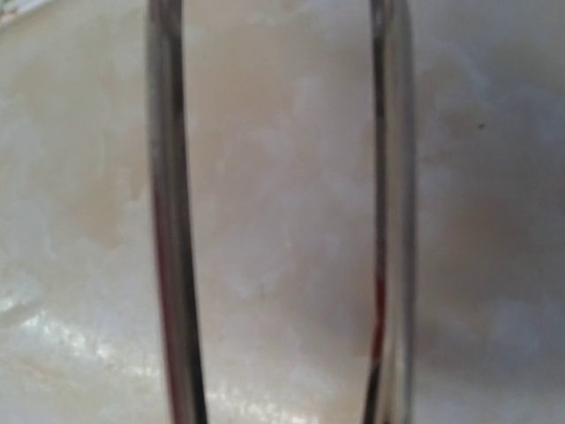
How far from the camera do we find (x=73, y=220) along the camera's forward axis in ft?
0.477

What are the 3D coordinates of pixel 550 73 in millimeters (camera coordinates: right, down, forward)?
(80, -41, 118)

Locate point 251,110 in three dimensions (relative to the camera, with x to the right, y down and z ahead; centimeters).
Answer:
(-0.8, -3.0, 13.3)

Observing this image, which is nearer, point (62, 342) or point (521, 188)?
point (521, 188)

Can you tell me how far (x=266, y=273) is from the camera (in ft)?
0.443

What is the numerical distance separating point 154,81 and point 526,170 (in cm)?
11.7

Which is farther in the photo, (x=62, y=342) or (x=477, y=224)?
(x=62, y=342)

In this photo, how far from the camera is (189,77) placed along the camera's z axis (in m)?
0.136

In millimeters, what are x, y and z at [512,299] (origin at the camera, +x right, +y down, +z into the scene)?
(69, 26, 123)

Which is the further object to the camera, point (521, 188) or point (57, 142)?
point (57, 142)

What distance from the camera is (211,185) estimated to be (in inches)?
5.37

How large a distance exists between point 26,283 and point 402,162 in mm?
135

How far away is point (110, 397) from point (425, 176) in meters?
0.129

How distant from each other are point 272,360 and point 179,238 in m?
0.048

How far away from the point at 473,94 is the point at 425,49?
0.063ft

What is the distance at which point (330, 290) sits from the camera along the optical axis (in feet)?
0.434

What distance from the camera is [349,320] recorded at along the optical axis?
0.432 ft

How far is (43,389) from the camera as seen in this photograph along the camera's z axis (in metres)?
0.152

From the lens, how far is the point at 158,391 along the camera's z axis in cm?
14.4

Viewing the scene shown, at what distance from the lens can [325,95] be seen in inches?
5.09

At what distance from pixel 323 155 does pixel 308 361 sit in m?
0.063
